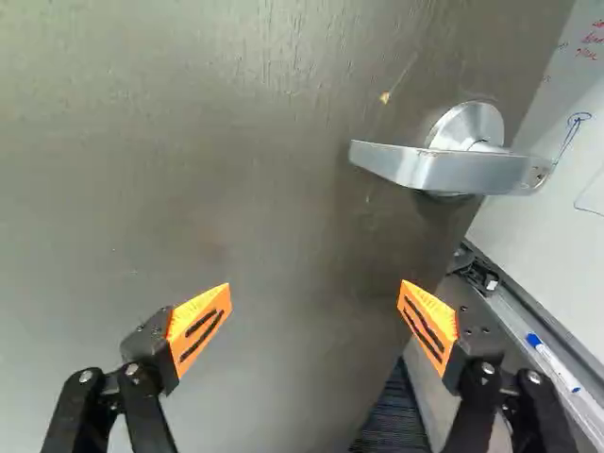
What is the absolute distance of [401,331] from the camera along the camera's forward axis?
32.5cm

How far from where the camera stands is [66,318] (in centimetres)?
17.0

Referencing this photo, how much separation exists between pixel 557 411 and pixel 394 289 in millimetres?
185

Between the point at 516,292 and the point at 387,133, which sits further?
the point at 516,292

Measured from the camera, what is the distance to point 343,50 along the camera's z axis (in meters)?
0.138

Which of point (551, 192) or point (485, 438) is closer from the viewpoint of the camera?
point (485, 438)

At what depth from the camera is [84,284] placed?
0.162m

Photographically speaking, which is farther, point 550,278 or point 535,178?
point 550,278

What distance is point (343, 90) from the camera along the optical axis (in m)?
0.149

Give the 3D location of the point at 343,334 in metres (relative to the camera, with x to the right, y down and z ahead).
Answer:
(0.041, 0.125, 0.287)

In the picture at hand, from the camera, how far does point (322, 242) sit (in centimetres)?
20.5

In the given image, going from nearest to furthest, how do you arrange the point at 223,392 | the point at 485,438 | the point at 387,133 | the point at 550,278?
the point at 485,438 → the point at 387,133 → the point at 223,392 → the point at 550,278

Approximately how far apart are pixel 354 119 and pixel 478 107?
10.4 cm

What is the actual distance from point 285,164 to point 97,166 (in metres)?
0.113

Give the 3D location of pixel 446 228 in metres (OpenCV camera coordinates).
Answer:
(0.147, -0.008, 0.242)

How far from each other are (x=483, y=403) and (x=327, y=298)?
16.4 cm

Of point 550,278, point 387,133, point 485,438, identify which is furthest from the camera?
point 550,278

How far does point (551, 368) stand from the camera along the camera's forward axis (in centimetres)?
41.0

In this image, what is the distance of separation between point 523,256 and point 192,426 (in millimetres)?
754

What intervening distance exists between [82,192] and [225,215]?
8.3 cm

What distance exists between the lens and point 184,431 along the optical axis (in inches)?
11.44

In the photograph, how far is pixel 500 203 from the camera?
0.631 metres

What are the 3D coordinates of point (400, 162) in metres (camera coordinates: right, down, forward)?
(0.053, -0.044, 0.134)
